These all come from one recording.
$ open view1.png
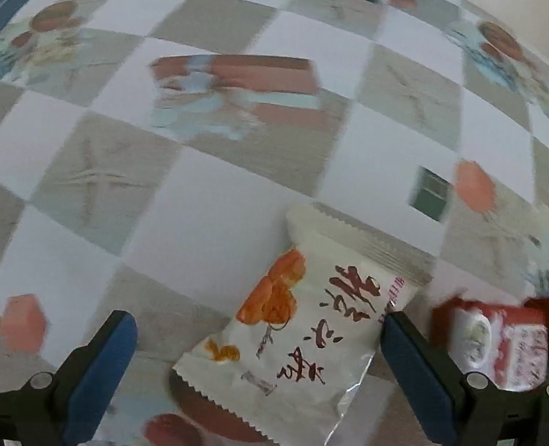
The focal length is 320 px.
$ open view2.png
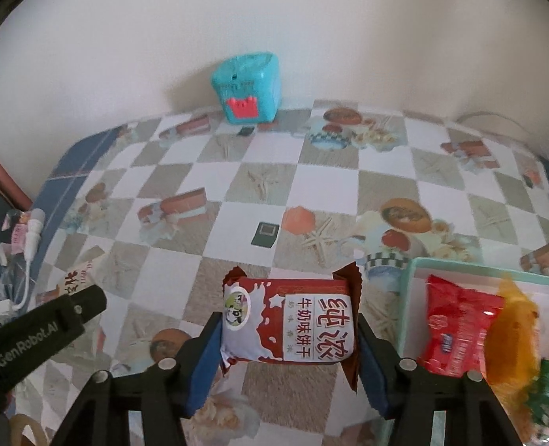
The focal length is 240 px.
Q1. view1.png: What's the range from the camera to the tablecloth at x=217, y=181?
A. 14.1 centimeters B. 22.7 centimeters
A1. A

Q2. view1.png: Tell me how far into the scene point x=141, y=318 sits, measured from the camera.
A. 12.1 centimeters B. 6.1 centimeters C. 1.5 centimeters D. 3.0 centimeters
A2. A

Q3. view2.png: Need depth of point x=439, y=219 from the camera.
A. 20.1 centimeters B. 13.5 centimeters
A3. A

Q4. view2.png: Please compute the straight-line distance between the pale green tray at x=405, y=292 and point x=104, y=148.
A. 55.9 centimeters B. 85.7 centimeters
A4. A

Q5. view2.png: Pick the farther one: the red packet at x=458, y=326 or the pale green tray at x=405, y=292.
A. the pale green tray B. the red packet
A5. A

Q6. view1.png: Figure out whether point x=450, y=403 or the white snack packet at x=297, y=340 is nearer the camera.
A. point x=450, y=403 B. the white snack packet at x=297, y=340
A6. A

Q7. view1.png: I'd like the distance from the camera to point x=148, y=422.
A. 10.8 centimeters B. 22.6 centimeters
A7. A

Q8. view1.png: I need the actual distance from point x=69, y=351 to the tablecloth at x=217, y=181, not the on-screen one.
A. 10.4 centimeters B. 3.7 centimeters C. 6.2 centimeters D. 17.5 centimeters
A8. A

